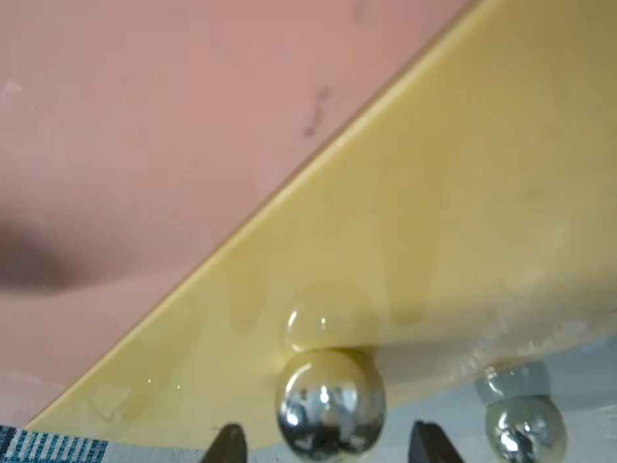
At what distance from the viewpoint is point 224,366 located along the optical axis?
10.7 centimetres

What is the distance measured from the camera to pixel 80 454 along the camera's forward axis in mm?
692

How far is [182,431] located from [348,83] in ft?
0.451

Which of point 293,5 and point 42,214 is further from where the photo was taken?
point 42,214

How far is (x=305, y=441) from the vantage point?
88mm

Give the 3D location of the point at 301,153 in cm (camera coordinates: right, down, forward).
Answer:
(-0.1, -0.8, 4.8)

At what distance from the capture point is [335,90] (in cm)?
4.2

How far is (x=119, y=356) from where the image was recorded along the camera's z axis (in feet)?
0.344

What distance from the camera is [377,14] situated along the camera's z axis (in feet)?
0.124

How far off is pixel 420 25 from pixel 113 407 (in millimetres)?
132

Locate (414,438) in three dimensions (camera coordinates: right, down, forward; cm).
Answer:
(2.2, 3.9, 9.3)

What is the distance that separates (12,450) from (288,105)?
0.782 m

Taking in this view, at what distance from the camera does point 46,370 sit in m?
0.112

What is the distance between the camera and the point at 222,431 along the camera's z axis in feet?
0.298

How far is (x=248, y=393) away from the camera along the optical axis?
12.0 centimetres

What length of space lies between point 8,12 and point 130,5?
0.012 m

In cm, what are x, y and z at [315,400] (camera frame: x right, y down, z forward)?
(0.2, 3.0, 8.7)

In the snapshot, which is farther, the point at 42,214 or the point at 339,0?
the point at 42,214

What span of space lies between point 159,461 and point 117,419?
1.320 ft
